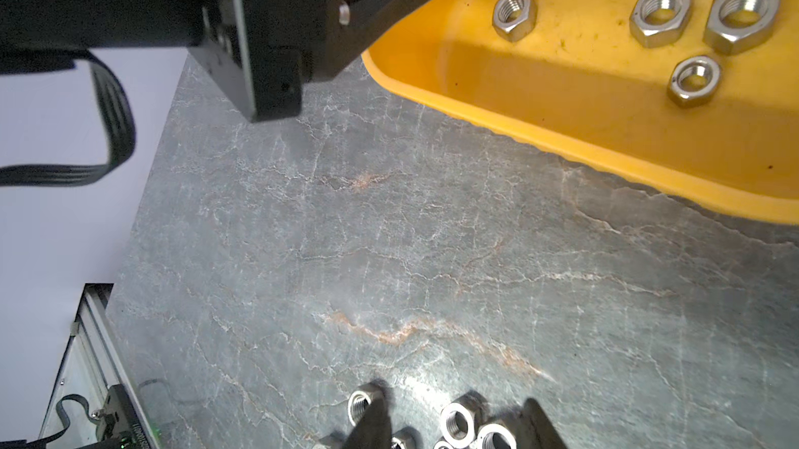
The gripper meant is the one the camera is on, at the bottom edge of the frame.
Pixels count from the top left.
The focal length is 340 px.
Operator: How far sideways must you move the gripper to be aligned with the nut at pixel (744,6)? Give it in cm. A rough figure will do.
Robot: right by 13
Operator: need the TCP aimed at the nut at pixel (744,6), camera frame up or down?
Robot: up
